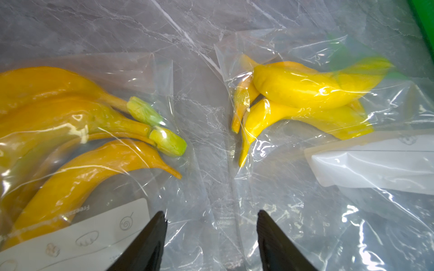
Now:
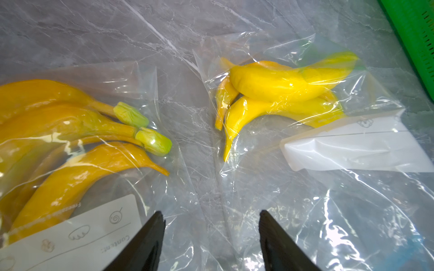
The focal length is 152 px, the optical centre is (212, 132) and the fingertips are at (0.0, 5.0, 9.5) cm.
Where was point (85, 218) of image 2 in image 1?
[94, 223]
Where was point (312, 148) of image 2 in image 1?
[343, 162]
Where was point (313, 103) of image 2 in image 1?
[341, 111]
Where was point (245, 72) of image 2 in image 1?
[271, 73]
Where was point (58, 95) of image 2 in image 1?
[68, 85]
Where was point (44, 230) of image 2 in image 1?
[49, 233]
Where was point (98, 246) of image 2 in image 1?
[107, 253]
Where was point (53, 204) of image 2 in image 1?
[57, 203]
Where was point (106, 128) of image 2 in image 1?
[119, 125]
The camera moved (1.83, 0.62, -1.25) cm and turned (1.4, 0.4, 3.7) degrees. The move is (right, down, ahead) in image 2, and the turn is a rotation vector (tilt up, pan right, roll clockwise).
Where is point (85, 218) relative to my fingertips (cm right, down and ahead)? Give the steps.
Match in image 1: (94, 223)
Lens distortion: small
Corrected for the turn = (94, 223) rotated by (-1.4, -0.4, -3.7) degrees = (97, 236)
Disparity in y = 236 - 218 = 18 px
Pixels from centre = 236 - 132 = 104 px
Depth = (focal length * move down - pixels from centre * move ahead) / disparity = (152 * 0.62 - 104 * (-1.25)) / 18 = (94.24 - (-130)) / 18 = 224.24 / 18 = 12.5 cm
Right of the camera: about -10.5 cm
Down from the camera: about 6.7 cm
Offset = (right, down, depth) - fingertips = (-10.5, 6.7, 12.5) - (0.0, 5.0, 9.5) = (-10.5, 1.7, 3.0) cm
Between the fingers? no
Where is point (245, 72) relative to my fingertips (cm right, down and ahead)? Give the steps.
Match in image 1: (271, 73)
Lens distortion: small
Corrected for the turn = (271, 73) rotated by (-1.4, -0.4, -3.7) degrees = (265, 74)
Disparity in x = 265 - 245 = 20 px
Pixels from centre = 265 - 212 = 53 px
Depth = (focal length * move right - pixels from centre * move ahead) / disparity = (152 * 1.83 - 53 * (-1.25)) / 20 = (278.16 - (-66.25)) / 20 = 344.41 / 20 = 17.2 cm
Right of the camera: about 3.7 cm
Down from the camera: about -6.4 cm
Offset = (right, down, depth) - fingertips = (3.7, -6.4, 17.2) - (0.0, 5.0, 9.5) = (3.7, -11.4, 7.7) cm
Between the fingers? no
